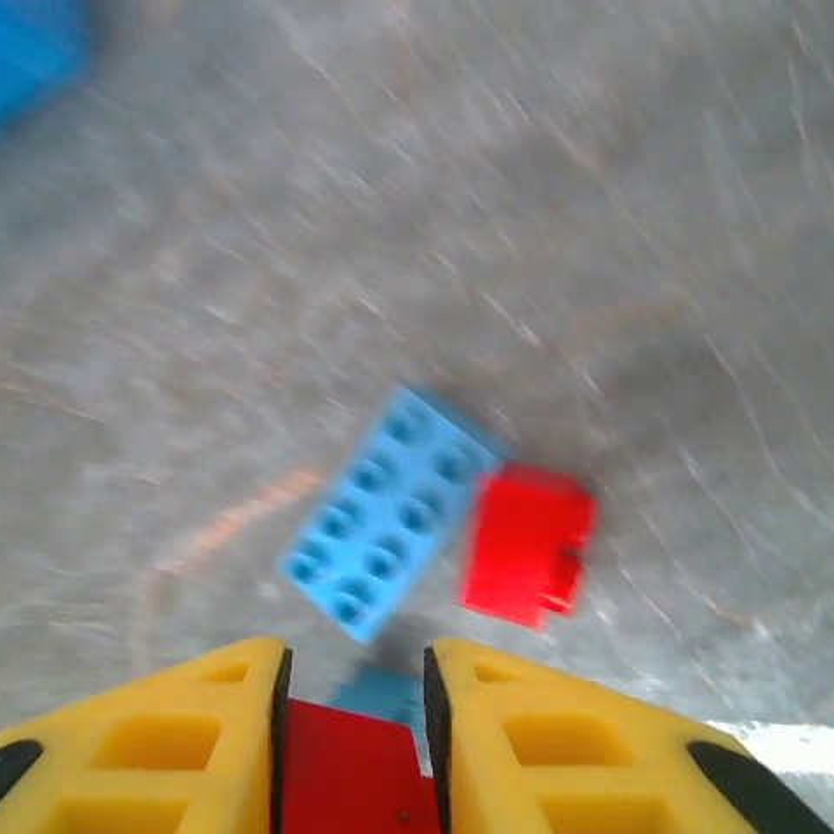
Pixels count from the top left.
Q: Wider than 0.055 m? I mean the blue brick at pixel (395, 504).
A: nope
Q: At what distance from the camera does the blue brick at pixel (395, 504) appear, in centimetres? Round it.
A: 18 cm
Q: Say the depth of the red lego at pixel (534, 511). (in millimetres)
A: 154 mm
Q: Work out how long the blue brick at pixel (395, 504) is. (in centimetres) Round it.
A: 6 cm
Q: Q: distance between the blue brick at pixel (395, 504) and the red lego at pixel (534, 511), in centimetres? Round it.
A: 4 cm
